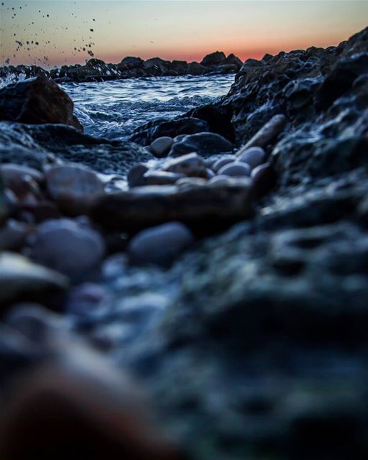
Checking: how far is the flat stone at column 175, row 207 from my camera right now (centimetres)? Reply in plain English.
In this image, the depth of the flat stone at column 175, row 207 is roughly 61.7 cm.
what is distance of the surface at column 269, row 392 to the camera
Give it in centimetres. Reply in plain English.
From the lens, the surface at column 269, row 392 is about 38.6 cm away.
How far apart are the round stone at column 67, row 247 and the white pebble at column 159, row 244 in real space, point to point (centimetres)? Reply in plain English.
The Euclidean distance from the round stone at column 67, row 247 to the white pebble at column 159, row 244 measures 8.4 cm.
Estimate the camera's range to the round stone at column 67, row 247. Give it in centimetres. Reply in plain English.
The picture puts the round stone at column 67, row 247 at a depth of 55.0 cm.
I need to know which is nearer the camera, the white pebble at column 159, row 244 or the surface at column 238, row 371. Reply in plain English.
In the comparison between the white pebble at column 159, row 244 and the surface at column 238, row 371, the closer to the camera is the surface at column 238, row 371.
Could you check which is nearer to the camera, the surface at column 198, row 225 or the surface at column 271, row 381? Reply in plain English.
The surface at column 198, row 225 and the surface at column 271, row 381 differ in depth, and the closer of them is the surface at column 271, row 381.
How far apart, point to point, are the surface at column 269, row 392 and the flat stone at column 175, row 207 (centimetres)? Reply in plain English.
The 3D distance between the surface at column 269, row 392 and the flat stone at column 175, row 207 comes to 26.4 cm.
